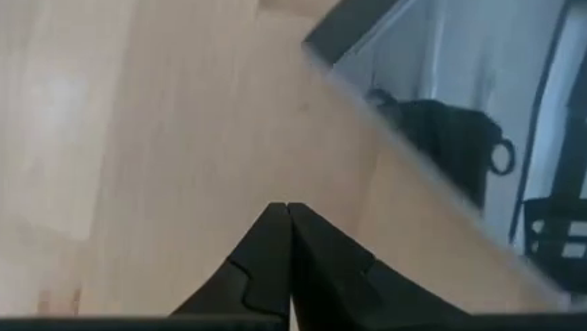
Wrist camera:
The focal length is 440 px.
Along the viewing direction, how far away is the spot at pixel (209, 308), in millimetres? Around 57 mm.
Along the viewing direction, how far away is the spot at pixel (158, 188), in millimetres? Around 145 mm.
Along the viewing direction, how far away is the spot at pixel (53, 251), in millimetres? Around 155 mm.
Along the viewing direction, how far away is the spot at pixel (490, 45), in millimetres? Around 117 mm.
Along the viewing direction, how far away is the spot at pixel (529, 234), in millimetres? Around 119 mm.
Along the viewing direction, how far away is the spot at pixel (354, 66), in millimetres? Around 125 mm.
